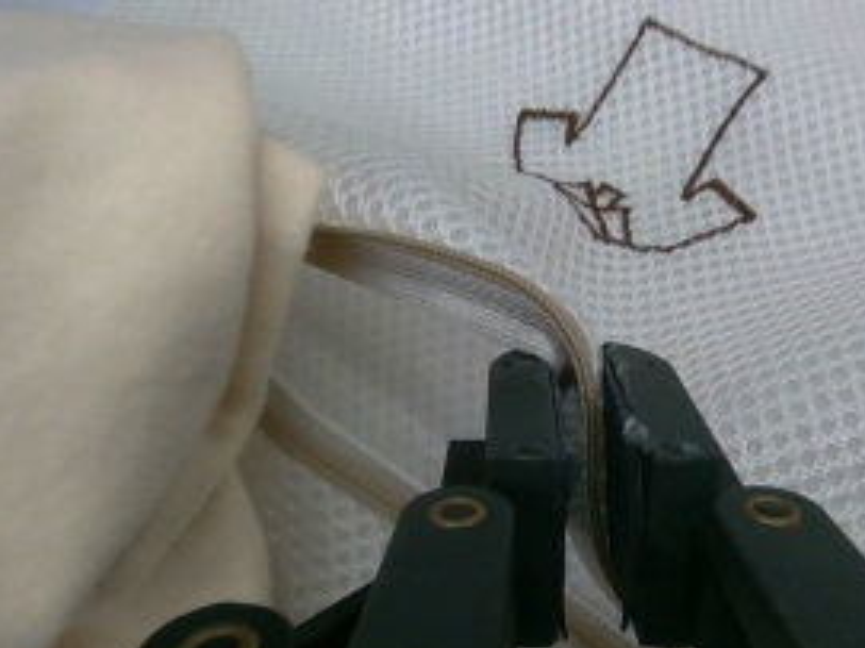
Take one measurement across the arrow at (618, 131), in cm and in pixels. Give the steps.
Actual size ≈ 5.0 cm
Edge pixels: (516, 122), (720, 140)
Size in the image = √((720 - 516)² + (140 - 122)²) = 205 px
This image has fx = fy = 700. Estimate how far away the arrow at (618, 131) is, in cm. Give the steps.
Distance = focal length × actual size / size in the image = 700 × 5.0 / 205 = 17.1 cm
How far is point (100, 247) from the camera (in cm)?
9.1
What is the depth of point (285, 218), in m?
0.103
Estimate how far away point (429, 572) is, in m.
0.063
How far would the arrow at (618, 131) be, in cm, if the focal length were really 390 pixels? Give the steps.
Distance = focal length × actual size / size in the image = 390 × 5.0 / 205 = 9.5 cm
